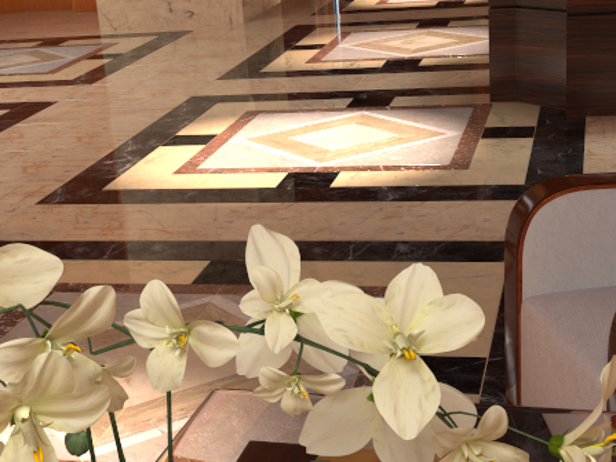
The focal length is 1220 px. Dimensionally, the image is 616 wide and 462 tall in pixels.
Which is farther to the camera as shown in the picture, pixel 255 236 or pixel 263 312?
pixel 255 236

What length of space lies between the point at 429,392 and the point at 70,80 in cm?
764

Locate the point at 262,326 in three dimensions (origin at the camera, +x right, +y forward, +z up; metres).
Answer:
(-0.04, 1.03, -0.08)

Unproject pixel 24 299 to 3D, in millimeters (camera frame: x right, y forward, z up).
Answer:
(-231, 983, -56)

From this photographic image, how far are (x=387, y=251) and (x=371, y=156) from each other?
1387mm

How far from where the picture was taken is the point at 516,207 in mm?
2849

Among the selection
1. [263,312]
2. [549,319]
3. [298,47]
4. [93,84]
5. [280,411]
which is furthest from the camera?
[298,47]

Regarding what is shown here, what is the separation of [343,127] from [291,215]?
153cm

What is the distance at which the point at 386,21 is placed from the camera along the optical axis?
9.78 meters

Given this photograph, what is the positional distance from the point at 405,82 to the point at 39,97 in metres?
2.34

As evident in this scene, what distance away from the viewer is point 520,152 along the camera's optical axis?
217 inches

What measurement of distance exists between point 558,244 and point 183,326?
6.36 feet

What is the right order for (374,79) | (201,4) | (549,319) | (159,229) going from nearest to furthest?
(549,319) → (159,229) → (374,79) → (201,4)

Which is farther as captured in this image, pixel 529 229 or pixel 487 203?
pixel 487 203

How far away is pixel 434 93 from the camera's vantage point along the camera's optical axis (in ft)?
22.7

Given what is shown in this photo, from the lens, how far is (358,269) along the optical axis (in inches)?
164

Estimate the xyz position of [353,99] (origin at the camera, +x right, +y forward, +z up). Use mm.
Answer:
(251, 6914, 730)

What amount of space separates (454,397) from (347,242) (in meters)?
3.30

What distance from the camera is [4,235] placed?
4853mm

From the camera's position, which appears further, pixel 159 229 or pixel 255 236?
pixel 159 229

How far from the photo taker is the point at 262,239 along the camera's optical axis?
1.14 m

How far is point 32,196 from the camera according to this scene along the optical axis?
17.7 feet

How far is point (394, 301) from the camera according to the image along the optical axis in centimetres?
96
